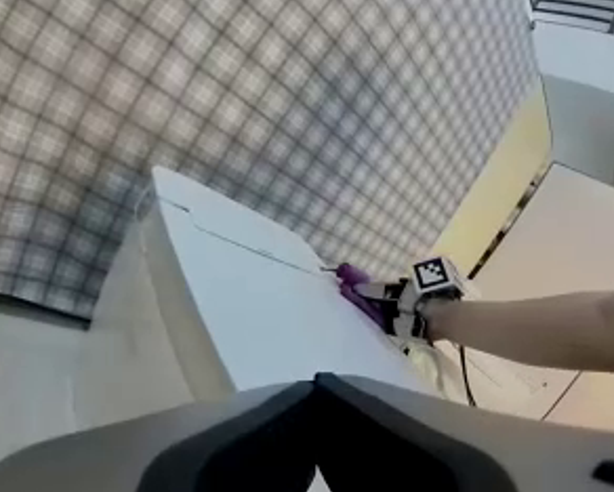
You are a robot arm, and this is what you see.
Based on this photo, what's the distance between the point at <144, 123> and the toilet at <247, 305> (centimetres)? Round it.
47 centimetres.
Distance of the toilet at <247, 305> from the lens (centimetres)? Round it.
33 centimetres.
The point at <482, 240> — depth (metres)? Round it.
1.84 metres.
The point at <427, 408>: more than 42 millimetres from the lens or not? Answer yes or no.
Yes.
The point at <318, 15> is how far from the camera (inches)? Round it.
25 inches.
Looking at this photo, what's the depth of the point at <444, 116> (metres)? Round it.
1.07 metres.
